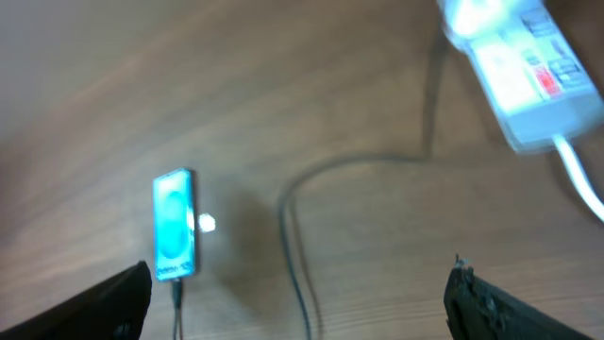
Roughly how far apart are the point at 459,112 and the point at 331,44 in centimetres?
18.0

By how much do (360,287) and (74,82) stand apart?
2.308 ft

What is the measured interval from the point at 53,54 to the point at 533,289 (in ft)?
2.589

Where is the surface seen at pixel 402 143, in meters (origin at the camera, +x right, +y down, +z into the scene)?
(0.107, -0.027, 0.315)

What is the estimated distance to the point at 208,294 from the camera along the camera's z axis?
37.3 cm

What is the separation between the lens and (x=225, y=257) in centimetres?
37.5

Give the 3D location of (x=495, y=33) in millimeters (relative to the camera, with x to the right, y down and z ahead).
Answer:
(174, -120, 267)

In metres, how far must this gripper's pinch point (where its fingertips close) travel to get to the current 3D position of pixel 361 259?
0.225

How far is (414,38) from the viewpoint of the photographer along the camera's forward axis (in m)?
0.341

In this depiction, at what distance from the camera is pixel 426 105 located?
0.315 m

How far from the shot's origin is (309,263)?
326 mm

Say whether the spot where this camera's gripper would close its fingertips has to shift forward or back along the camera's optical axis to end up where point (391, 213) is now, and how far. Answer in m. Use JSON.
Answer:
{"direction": "forward", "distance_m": 0.207}

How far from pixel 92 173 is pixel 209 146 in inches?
10.81

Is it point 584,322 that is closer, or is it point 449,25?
point 584,322

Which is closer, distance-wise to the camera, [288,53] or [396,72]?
[396,72]

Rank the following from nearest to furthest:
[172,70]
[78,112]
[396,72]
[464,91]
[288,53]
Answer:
1. [464,91]
2. [396,72]
3. [288,53]
4. [172,70]
5. [78,112]

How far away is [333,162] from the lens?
344 millimetres

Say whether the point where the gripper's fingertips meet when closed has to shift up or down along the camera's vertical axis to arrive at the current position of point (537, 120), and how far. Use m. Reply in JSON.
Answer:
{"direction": "up", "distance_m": 0.075}

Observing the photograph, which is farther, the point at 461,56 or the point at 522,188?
the point at 461,56

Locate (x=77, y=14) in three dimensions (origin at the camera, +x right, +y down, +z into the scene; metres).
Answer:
(-0.371, -0.259, 0.507)

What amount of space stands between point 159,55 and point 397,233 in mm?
513

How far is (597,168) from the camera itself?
24.1 centimetres

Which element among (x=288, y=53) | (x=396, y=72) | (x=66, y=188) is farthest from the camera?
(x=66, y=188)

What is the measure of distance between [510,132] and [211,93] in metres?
0.384

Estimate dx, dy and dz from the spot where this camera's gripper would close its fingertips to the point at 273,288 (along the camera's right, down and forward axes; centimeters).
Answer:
(-2.8, 9.7, 24.2)

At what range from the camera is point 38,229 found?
0.584m

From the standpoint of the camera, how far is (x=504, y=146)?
273 millimetres
